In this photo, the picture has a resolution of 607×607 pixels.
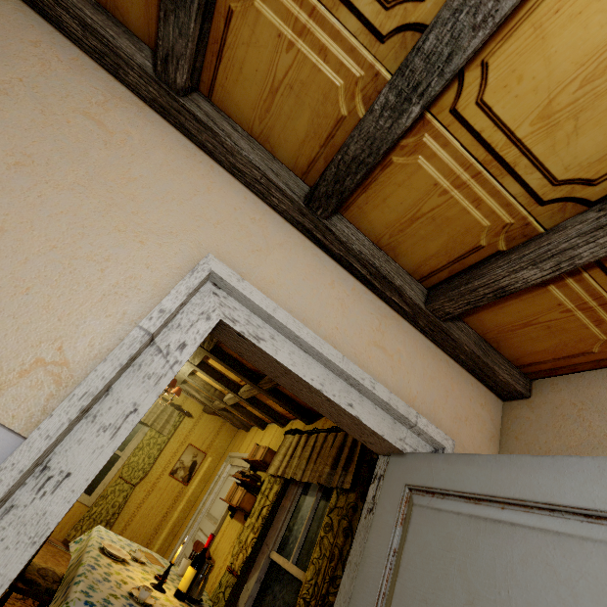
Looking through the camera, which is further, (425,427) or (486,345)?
(486,345)

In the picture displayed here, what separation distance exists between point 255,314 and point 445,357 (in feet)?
3.98

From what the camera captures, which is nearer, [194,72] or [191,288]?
[191,288]

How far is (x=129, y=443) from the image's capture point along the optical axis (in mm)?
5888

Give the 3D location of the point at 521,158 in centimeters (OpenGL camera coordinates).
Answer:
(79, 53, -114)

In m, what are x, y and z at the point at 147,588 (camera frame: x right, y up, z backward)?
(-1.09, -2.00, -2.17)

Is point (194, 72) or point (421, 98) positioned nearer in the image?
point (421, 98)

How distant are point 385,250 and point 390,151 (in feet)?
1.70

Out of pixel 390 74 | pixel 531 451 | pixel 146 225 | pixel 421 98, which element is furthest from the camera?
pixel 531 451

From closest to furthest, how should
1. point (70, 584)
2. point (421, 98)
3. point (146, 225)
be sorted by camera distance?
point (421, 98), point (146, 225), point (70, 584)

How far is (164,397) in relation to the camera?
6.28m

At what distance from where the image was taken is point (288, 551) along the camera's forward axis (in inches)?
112

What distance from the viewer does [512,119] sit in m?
1.07

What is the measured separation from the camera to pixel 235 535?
3.78 metres

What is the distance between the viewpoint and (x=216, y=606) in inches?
111

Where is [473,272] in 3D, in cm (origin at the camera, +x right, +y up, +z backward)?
(82, 15, -151)

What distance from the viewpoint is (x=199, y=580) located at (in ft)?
8.91

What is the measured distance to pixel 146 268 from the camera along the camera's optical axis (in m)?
1.25

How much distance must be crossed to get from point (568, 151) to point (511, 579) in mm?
1338

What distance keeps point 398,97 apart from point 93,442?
1.50 metres

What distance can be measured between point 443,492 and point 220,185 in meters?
1.68

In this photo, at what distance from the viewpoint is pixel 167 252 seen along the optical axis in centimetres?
132

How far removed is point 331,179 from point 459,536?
4.73 feet
